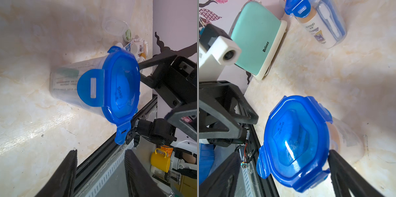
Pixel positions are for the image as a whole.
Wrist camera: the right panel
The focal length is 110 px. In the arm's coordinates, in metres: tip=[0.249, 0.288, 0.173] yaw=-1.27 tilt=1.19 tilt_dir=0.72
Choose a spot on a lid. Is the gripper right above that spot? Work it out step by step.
Lid: pixel (298, 6)
Where the gripper would land: (297, 158)
Error right in the image ≈ 0.025 m
Error up in the image ≈ 0.230 m
Image right, in the arm's axes = (cos(yaw), sin(yaw)) = (cos(-1.27), sin(-1.27)) = (0.296, -0.955)
Image up, in the arm's axes = (-sin(yaw), cos(yaw)) = (0.955, 0.296)
Move = error right * image right + error up * image up = 0.025 * (0.296, -0.955) + 0.230 * (0.955, 0.296) = (0.227, 0.044) m
Target = tip + move = (0.249, 0.288) + (0.227, 0.044) = (0.476, 0.332) m
Distance to move = sqrt(0.227^2 + 0.044^2) = 0.231 m
Lined up (within 0.02 m)? 0.231 >= 0.02, so no
